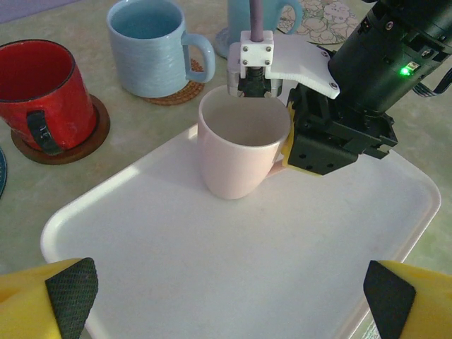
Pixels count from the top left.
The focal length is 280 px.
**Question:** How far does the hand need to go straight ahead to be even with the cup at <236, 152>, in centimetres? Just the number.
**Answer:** 13.1

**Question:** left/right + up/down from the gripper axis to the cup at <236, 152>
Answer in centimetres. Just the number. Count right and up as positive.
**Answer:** 0.5, -2.4

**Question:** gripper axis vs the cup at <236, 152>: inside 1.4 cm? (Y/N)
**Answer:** N

